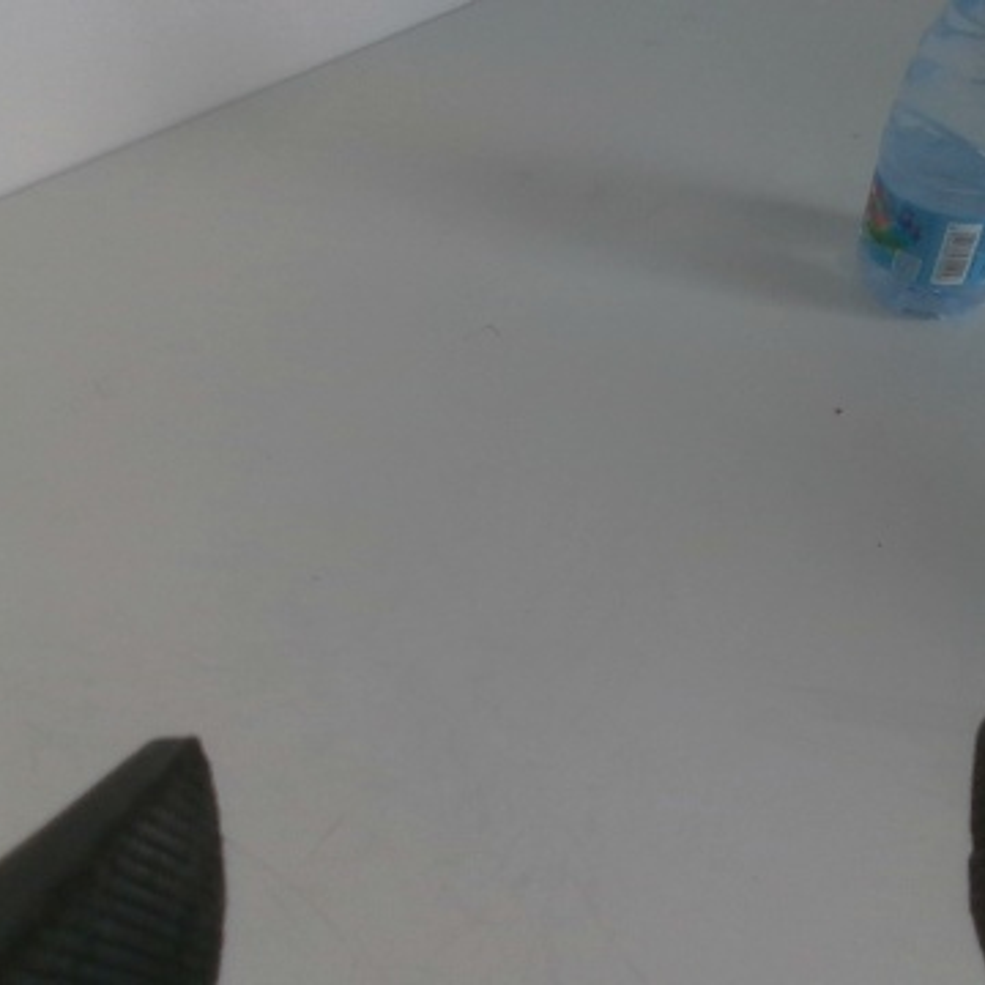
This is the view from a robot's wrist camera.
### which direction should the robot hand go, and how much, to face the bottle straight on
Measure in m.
right: 0.152 metres, then up: 0.036 metres

